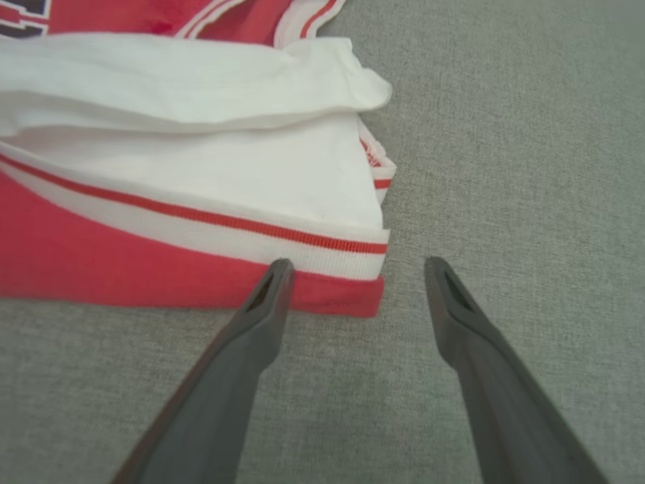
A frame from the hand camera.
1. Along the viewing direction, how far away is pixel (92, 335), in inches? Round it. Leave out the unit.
4
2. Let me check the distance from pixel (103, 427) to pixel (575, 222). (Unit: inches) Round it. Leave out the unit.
8
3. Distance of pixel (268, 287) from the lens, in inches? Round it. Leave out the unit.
4
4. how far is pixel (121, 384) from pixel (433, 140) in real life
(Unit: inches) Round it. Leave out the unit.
6
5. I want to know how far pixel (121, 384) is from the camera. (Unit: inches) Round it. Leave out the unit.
4
